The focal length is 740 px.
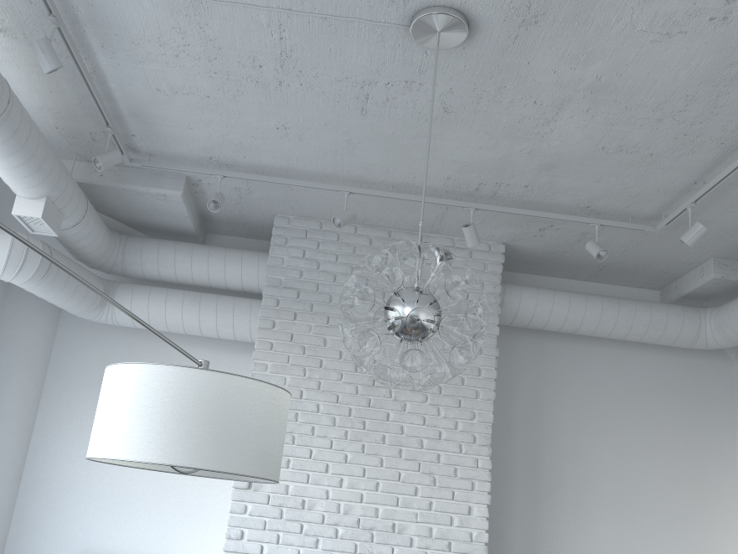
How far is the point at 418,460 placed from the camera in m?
4.85

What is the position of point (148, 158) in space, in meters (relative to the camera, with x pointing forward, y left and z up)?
(4.60, 1.37, 0.74)

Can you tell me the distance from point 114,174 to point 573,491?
12.9 ft

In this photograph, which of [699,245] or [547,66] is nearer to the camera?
[547,66]

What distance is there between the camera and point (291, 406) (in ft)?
16.0

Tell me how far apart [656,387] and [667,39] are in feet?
11.0

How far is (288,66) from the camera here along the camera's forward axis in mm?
3554

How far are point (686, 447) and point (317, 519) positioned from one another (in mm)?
2877

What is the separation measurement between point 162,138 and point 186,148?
0.52 ft

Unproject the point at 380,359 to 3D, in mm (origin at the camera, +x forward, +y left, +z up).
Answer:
(2925, -46, -324)

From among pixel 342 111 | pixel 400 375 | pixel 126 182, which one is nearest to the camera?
pixel 400 375

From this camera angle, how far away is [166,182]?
4.82 m

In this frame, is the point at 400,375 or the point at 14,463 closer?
the point at 400,375

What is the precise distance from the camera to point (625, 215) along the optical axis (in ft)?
15.5

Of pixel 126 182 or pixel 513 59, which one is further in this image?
pixel 126 182

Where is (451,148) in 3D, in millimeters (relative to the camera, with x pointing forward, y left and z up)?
(4149, -455, 711)

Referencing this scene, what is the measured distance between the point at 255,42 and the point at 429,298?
60.5 inches

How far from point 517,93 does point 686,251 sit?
2.30 meters

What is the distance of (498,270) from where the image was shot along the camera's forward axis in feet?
17.4

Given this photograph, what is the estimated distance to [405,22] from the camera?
3159 mm

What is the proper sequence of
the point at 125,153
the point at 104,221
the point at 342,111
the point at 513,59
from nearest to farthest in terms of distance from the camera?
the point at 513,59 → the point at 342,111 → the point at 125,153 → the point at 104,221

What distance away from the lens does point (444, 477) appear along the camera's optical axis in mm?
4838

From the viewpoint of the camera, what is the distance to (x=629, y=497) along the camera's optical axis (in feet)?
18.0
